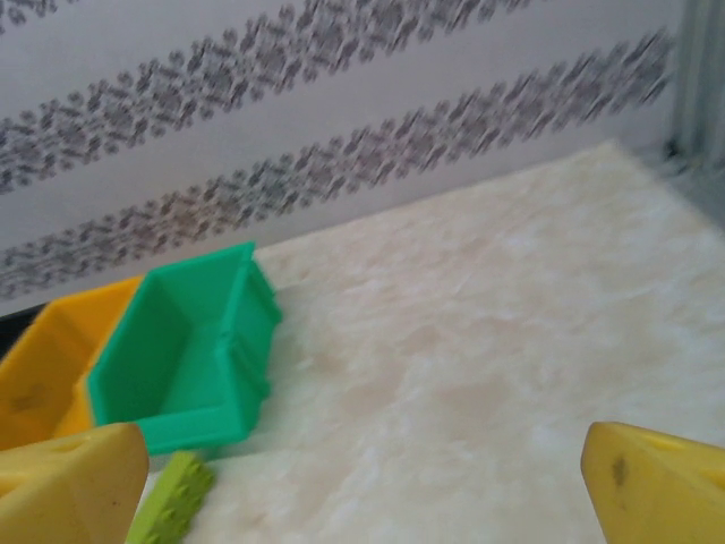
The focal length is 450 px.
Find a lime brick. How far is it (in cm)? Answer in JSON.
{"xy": [170, 504], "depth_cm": 29.7}
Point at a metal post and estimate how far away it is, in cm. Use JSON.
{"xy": [702, 79], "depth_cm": 43.6}
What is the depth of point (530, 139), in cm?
49.5
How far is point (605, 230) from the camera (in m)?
0.399
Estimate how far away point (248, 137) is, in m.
0.486
